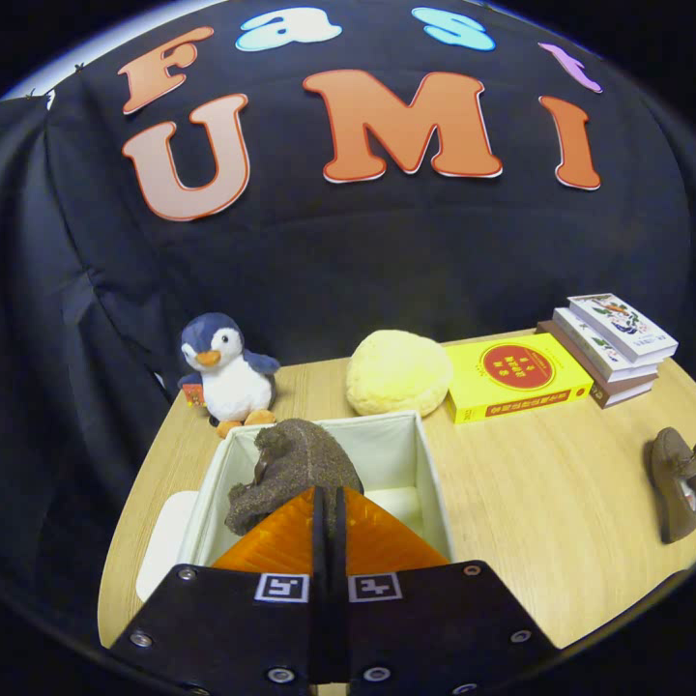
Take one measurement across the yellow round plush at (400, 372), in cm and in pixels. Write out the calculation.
Physical size ≈ 15.3 cm
Opposite edges: (347, 372), (452, 373)
Size in the image = √((452 − 347)² + (373 − 372)²) = 105 px
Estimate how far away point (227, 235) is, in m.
0.60
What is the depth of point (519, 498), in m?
0.31
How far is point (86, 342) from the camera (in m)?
0.64
